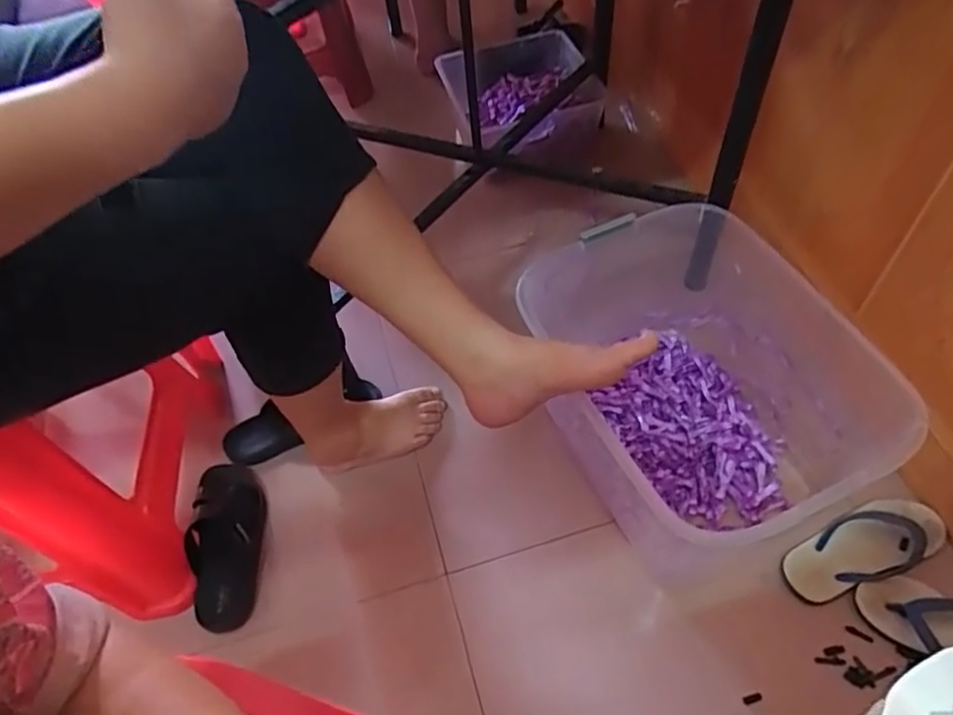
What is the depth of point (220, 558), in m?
0.891
